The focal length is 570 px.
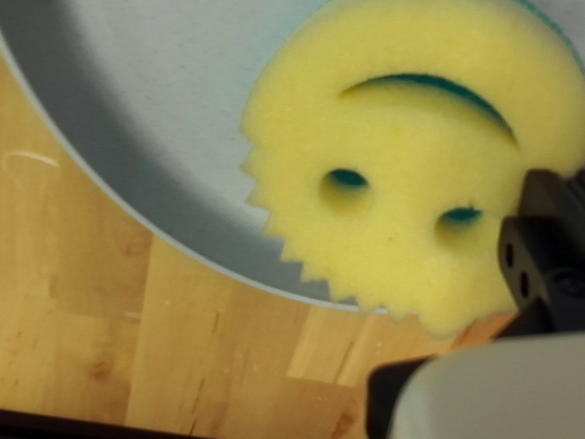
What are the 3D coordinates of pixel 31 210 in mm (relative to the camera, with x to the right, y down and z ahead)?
(-99, -3, 224)

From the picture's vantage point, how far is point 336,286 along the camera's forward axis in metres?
0.183

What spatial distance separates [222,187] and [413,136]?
85 mm

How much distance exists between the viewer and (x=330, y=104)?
152 mm

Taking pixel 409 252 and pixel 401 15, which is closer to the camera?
pixel 401 15

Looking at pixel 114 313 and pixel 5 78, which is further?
pixel 114 313

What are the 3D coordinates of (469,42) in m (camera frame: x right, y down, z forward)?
(0.042, -0.042, 0.135)

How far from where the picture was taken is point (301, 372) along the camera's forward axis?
277 mm

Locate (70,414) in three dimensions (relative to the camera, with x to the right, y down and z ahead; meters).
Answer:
(-0.111, 0.098, 0.294)

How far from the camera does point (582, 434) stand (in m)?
0.064

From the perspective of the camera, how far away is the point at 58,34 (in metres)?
0.174

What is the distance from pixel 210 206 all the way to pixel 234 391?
11.6 centimetres

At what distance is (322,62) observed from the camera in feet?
0.481

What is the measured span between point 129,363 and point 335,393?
10.1 centimetres

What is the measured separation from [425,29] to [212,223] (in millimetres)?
107

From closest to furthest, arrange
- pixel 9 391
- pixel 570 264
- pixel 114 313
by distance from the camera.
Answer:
pixel 570 264 → pixel 114 313 → pixel 9 391

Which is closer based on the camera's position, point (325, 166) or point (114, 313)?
point (325, 166)

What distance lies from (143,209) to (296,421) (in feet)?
0.524

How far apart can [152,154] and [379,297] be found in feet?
0.301

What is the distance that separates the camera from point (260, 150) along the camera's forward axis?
164mm

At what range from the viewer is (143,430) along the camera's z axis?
0.302m

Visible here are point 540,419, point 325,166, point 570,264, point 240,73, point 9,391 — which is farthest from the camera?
point 9,391

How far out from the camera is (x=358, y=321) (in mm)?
258
